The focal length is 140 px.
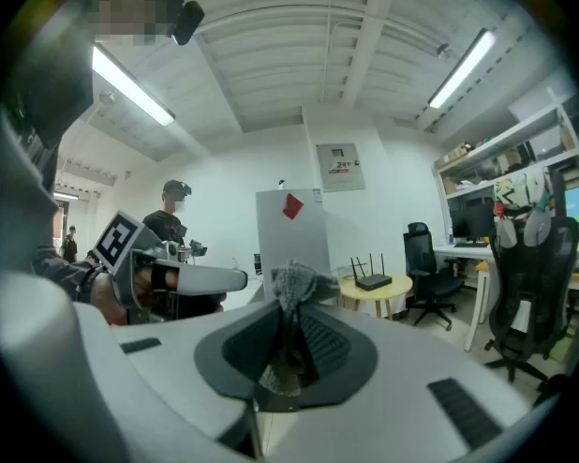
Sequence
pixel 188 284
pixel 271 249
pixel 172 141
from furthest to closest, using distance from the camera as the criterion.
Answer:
pixel 172 141 → pixel 271 249 → pixel 188 284

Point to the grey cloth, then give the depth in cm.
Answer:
[294,283], 9.8 cm

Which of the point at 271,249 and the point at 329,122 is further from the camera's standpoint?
the point at 329,122

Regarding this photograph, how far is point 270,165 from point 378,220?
1.461m

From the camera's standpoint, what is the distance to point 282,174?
168.6cm

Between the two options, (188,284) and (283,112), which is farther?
(283,112)

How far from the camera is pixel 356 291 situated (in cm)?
93.1

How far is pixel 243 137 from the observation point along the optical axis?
176.2 cm

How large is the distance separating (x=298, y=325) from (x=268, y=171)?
1834 millimetres

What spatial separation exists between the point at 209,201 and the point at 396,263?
243.0cm

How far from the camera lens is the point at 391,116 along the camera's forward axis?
1622 millimetres

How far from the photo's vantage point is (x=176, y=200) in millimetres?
1004

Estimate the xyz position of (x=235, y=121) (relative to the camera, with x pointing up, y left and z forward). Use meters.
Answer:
(1.442, 0.717, 1.507)

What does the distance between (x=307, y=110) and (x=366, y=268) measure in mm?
2062

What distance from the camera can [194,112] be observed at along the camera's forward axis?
4.346 ft

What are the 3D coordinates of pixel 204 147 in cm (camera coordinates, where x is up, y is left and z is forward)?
(128.5, 131.7, 180.0)

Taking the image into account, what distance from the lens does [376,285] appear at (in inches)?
34.85

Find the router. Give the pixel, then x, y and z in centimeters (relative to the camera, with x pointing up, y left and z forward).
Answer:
(372, 283), at (-38.1, -59.8, 90.5)

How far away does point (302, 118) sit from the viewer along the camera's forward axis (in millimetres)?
1737
